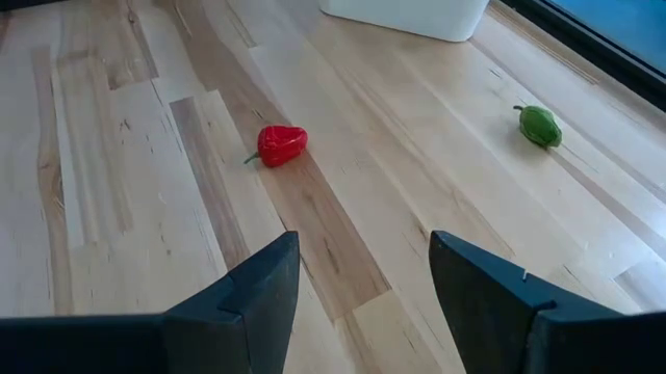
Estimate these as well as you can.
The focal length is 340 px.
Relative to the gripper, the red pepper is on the left.
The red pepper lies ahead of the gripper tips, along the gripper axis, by 6 inches.
